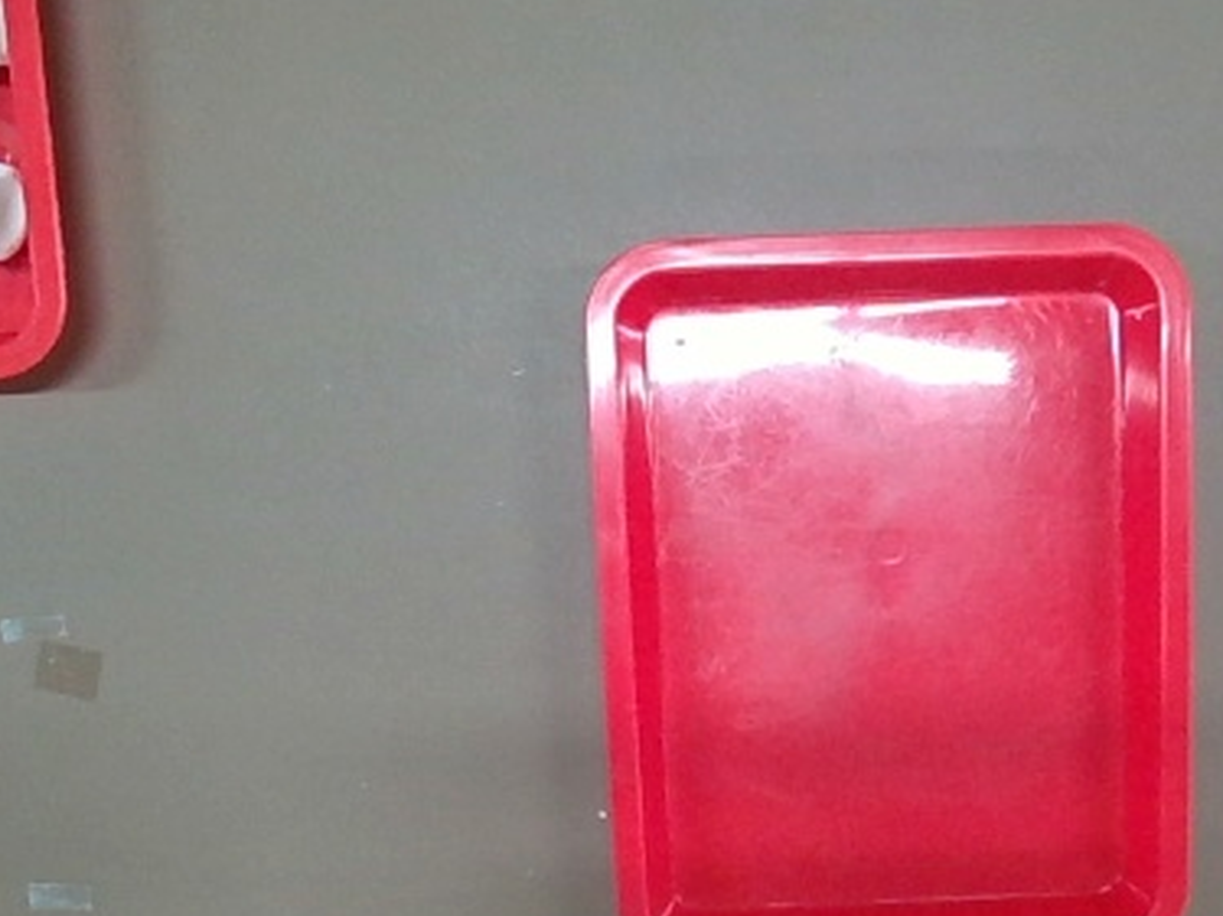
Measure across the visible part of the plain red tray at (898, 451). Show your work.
Physical size ≈ 26.2 cm
Edges: (605, 613), (1188, 589)
Size in pixels = √((1188 − 605)² + (613 − 589)²) = 583 px
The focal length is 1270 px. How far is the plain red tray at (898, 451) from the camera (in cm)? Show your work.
Depth = focal length × physical size ÷ size in pixels = 1270 × 26.2 ÷ 583 = 57.1 cm
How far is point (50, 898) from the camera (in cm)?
61.2
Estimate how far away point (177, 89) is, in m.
0.563
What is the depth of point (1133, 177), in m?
0.569
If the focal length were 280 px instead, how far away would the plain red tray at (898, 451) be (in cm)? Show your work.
Depth = focal length × physical size ÷ size in pixels = 280 × 26.2 ÷ 583 = 12.6 cm
